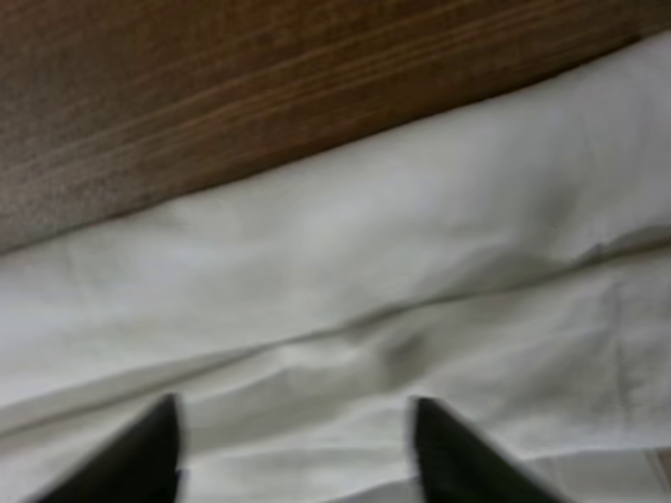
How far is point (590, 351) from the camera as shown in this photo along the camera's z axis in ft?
0.442

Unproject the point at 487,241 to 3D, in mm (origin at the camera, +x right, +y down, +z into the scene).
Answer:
(41, -3, 127)

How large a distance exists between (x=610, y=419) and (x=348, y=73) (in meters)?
0.128

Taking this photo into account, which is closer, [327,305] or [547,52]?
[547,52]

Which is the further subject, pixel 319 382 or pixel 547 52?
pixel 319 382

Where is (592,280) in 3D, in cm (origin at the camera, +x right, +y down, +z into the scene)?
(7.1, 0.8, 12.9)

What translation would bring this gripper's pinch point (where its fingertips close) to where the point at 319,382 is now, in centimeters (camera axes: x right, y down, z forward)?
(0.1, 0.7, 4.8)

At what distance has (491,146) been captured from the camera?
0.119 meters

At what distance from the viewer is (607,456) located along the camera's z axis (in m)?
0.145

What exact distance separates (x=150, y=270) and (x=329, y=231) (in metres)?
0.055

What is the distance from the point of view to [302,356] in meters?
0.140

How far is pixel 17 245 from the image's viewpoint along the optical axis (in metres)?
0.132

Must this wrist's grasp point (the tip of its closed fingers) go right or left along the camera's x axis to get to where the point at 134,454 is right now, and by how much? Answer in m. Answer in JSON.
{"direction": "left", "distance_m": 0.023}

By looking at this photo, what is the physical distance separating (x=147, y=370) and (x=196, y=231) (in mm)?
52

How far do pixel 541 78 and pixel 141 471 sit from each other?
12.0 cm

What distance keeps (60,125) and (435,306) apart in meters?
0.118

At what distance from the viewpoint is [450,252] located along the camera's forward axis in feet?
0.422

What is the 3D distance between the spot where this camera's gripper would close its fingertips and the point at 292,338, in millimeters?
45

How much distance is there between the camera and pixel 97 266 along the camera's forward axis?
0.438ft

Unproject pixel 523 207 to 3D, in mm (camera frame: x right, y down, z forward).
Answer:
(50, -12, 124)

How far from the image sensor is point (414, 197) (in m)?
0.124

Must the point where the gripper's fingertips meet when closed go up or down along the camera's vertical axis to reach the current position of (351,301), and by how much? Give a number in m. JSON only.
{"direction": "up", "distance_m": 0.020}

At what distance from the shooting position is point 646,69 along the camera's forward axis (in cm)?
11.3
